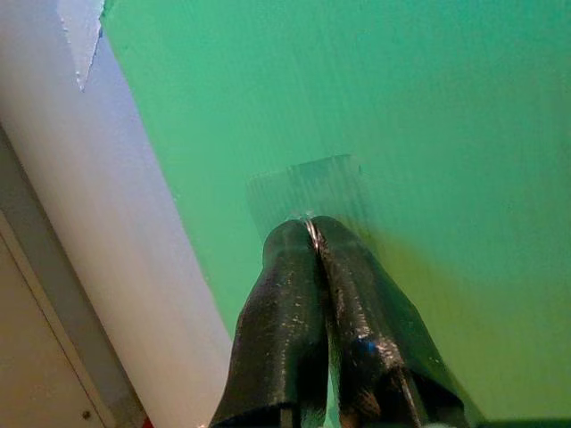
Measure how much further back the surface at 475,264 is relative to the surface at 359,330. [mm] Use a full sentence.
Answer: Depth-wise, the surface at 475,264 exceeds the surface at 359,330 by 23 mm.
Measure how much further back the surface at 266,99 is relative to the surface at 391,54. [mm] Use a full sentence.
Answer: Depth-wise, the surface at 266,99 exceeds the surface at 391,54 by 29 mm.
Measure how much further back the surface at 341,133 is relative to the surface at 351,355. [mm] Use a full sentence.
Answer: Depth-wise, the surface at 341,133 exceeds the surface at 351,355 by 32 mm.
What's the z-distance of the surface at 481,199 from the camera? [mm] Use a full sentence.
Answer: The camera sees the surface at 481,199 at a depth of 79 mm.
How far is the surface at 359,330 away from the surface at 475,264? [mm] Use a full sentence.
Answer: Going straight from the surface at 359,330 to the surface at 475,264 covers 40 mm.
